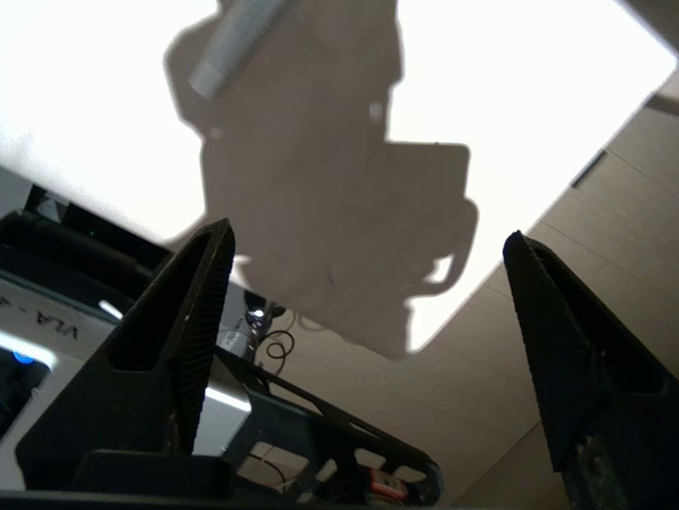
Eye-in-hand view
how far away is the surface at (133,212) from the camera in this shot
Estimated at 21.2 cm.
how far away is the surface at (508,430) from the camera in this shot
Estimated at 146.5 cm.
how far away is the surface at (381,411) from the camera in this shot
Estimated at 138.5 cm.
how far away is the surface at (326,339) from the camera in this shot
Estimated at 123.6 cm.
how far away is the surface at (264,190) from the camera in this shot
Estimated at 20.9 cm.
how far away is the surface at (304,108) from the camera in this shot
Estimated at 19.3 cm.
